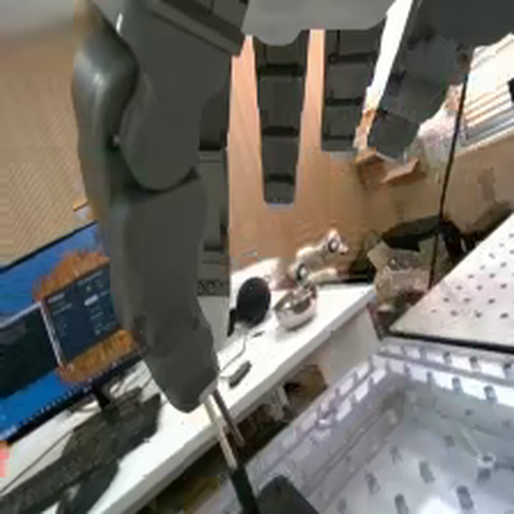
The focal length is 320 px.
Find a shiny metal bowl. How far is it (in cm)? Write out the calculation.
Position in the image: (299, 306)
Endpoints: (278, 319), (315, 297)
Apparent span = sqrt((315 - 278)^2 + (319 - 297)^2) = 43 px
True span ≈ 9.8 cm
Depth = focal length * true span / apparent span = 320 * 9.8 / 43 = 72.9 cm
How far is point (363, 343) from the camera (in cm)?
71.3
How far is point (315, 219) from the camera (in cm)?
308.0
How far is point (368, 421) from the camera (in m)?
0.262
